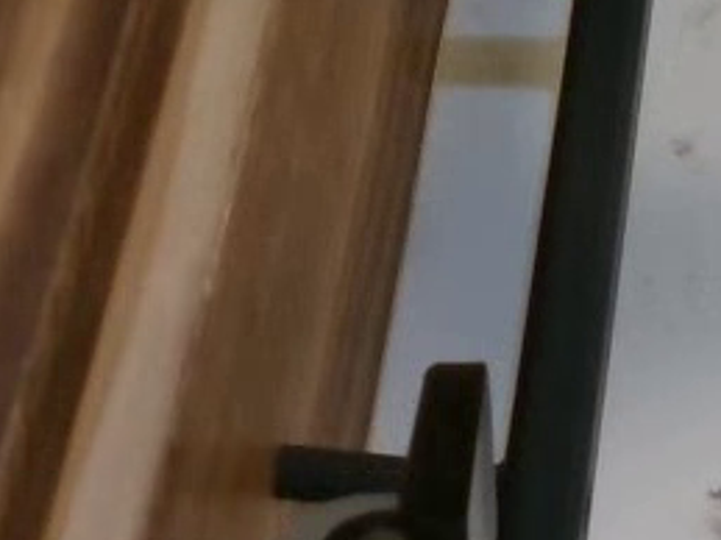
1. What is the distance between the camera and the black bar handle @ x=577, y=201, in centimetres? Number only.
31.8
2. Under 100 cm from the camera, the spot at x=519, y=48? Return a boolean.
true
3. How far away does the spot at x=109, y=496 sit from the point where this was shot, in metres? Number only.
0.248
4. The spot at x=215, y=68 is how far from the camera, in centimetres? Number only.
27.4
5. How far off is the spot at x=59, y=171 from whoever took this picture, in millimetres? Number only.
261
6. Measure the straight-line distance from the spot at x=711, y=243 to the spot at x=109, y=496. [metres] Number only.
0.174
